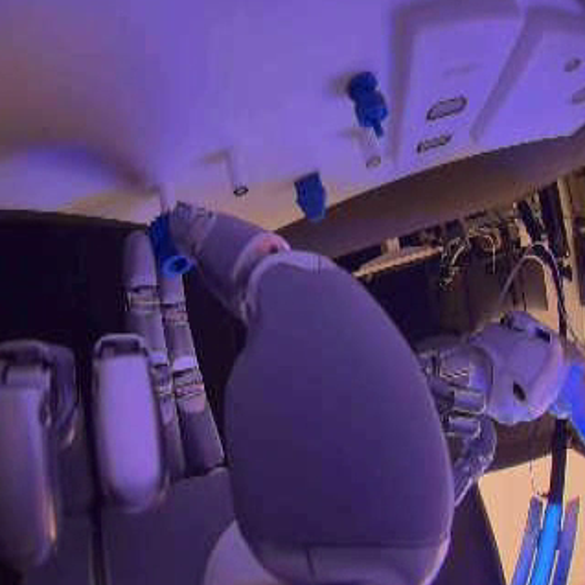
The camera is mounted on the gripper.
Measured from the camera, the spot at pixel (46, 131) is 5 centimetres away.
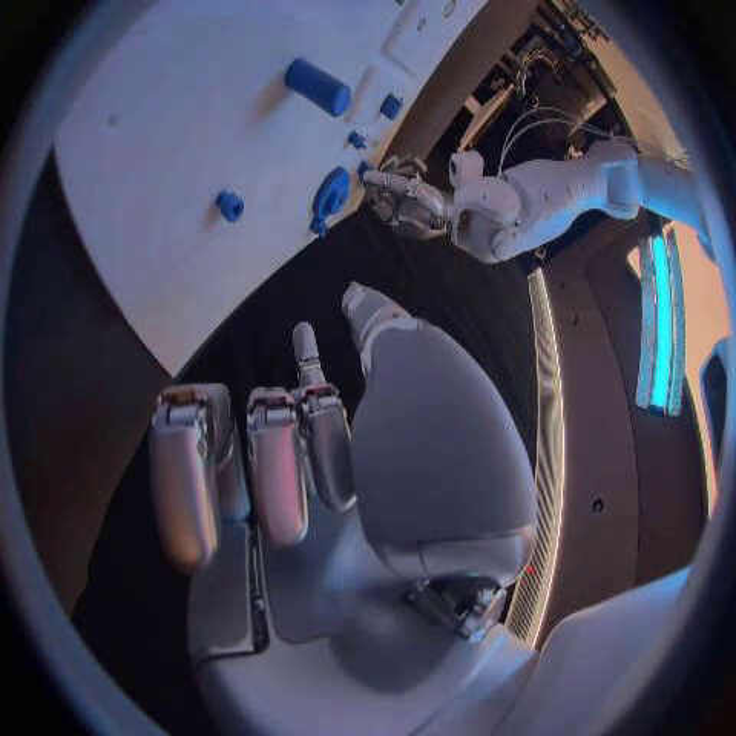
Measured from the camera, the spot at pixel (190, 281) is 12 centimetres away.
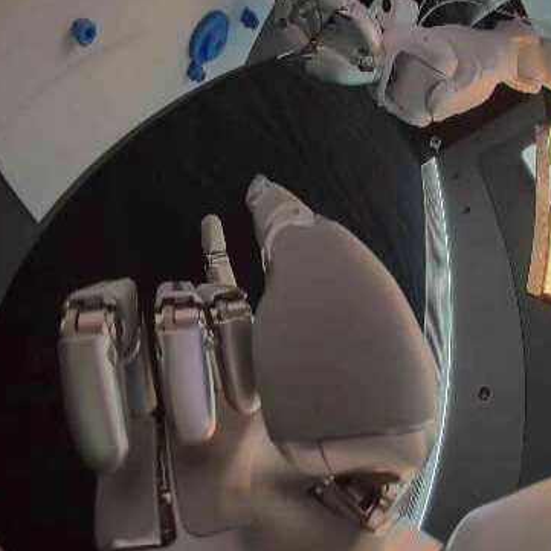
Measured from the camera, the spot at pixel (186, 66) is 19 centimetres away.
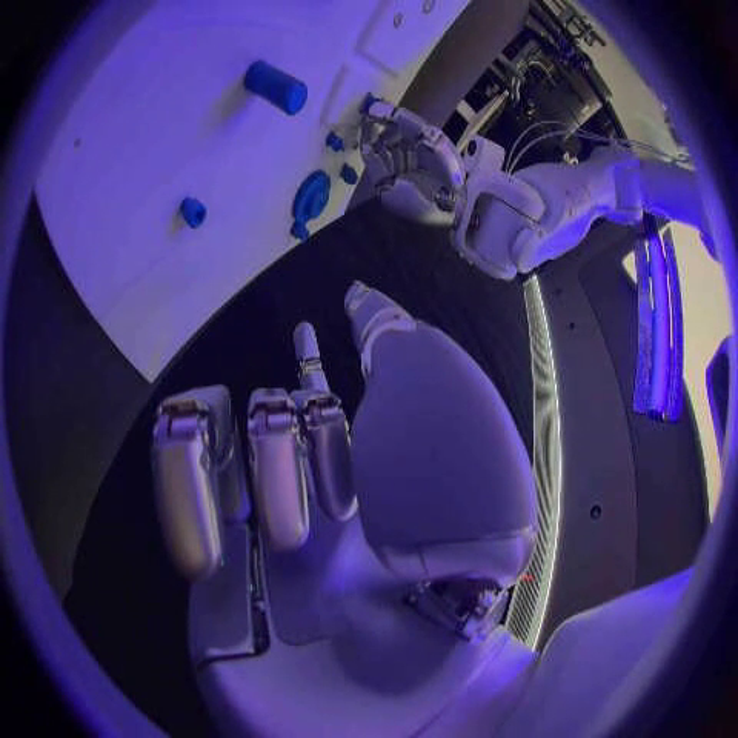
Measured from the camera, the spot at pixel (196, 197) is 9 centimetres away.
